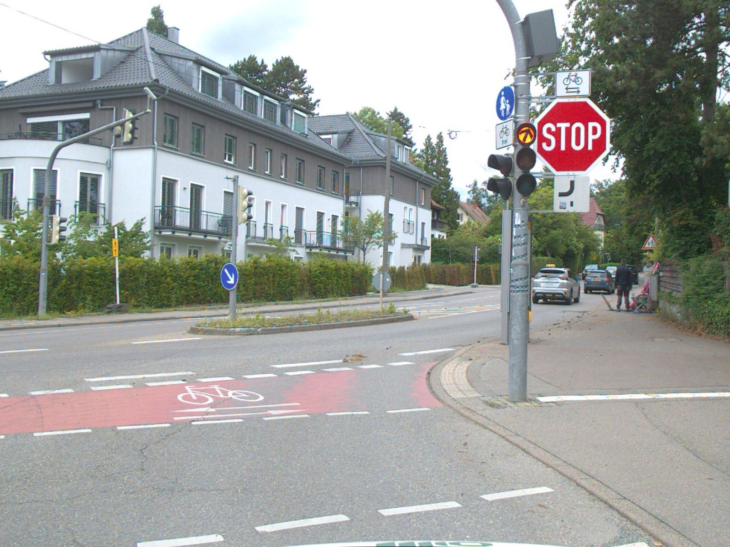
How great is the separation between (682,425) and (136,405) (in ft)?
19.3

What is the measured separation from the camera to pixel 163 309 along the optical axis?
1117 inches

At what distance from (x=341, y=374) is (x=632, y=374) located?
14.3 ft

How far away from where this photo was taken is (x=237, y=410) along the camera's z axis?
26.3 ft

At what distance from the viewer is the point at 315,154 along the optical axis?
49.5 metres

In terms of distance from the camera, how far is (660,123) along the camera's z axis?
18.4m

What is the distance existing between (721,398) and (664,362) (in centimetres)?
320

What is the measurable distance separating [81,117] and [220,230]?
28.7 ft

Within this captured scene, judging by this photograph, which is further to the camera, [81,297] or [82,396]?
[81,297]

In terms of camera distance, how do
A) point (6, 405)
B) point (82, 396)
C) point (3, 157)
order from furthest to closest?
point (3, 157)
point (82, 396)
point (6, 405)

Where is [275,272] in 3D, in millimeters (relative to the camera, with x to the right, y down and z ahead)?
(-4044, -52, 33721)

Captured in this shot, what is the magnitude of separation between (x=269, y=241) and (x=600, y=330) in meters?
24.9

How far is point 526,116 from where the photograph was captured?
8.85 metres

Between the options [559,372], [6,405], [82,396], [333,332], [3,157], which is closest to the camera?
[6,405]

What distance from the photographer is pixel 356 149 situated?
201ft

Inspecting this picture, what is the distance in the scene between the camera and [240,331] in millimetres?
16715

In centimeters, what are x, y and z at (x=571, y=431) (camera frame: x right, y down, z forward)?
(199, 145, 702)

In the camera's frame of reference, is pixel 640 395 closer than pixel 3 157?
Yes

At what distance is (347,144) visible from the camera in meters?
62.3

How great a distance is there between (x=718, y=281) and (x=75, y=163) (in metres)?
29.3

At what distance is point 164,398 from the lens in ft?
28.6

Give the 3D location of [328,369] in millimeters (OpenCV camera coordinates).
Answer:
(-567, 1411, 11418)

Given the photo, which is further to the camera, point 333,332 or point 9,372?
point 333,332
